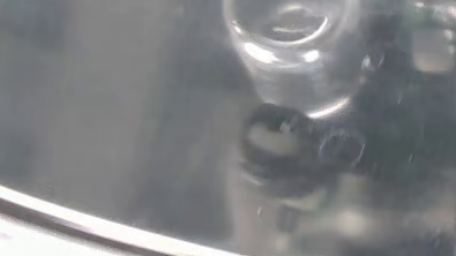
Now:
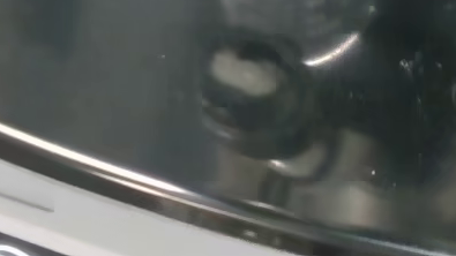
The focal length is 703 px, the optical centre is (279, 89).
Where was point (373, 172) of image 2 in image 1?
[261, 205]
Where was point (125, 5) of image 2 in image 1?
[73, 75]
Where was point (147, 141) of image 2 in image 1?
[88, 182]
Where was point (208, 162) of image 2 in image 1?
[135, 198]
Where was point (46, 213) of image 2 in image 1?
[11, 239]
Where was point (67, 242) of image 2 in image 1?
out of view
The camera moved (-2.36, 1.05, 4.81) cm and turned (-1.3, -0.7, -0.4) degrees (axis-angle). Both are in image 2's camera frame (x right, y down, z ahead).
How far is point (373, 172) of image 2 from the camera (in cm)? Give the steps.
Match in image 1: (261, 205)
Lens distortion: small
Without the rotation = (261, 205) rotated by (1.3, 0.7, 0.4) degrees = (269, 189)
Disparity in x = 269 - 373 = -104 px
Pixels from centre = 269 - 279 = -10 px
Depth = (focal length · move right - pixels from centre · move ahead) / disparity = (703 · (-2.36) - (-10) · 4.81) / (-104) = (-1659.08 - (-48.1)) / (-104) = -1610.98 / (-104) = 15.5 cm
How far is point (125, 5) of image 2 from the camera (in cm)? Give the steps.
Match in image 1: (73, 75)
Lens distortion: small
Without the rotation = (73, 75) rotated by (1.3, 0.7, 0.4) degrees = (82, 58)
Disparity in y = 58 - 5 = 53 px
Pixels from centre = 58 - 89 = -31 px
Depth = (focal length · move down - pixels from centre · move ahead) / disparity = (703 · 1.05 - (-31) · 4.81) / 53 = (738.15 - (-149.11)) / 53 = 887.26 / 53 = 16.7 cm
